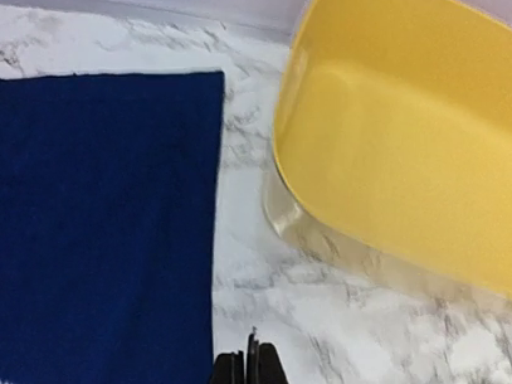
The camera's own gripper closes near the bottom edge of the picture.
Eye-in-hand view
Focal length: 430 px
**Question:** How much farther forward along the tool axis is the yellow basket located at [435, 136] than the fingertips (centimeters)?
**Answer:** 28.4

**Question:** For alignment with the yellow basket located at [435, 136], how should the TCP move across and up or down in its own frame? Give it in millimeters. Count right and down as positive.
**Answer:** (197, 68)

